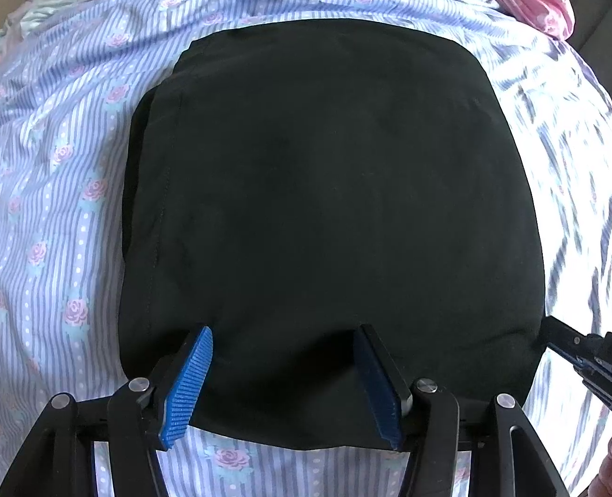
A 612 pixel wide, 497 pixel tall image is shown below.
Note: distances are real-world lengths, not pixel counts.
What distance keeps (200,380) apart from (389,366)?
0.223 ft

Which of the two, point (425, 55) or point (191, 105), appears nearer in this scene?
point (191, 105)

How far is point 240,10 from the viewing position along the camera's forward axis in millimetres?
203

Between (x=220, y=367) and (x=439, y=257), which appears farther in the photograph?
(x=439, y=257)

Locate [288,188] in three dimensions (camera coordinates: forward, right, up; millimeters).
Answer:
(126, -8, 27)

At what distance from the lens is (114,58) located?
0.192 meters

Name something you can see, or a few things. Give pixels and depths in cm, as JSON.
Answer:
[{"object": "black pants", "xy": [324, 183], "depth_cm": 12.9}]

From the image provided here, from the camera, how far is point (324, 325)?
0.387 ft

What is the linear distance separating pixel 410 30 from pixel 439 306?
20.2cm

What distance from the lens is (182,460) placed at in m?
0.124

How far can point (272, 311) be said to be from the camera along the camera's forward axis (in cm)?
11.6

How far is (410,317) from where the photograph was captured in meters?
0.127

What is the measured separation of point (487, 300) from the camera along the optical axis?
5.41 inches

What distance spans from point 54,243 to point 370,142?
0.216 meters

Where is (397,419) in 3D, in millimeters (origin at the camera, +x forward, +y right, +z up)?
(66, 26, -46)

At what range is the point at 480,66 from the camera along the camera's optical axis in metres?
0.178

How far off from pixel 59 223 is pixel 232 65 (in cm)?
16.1
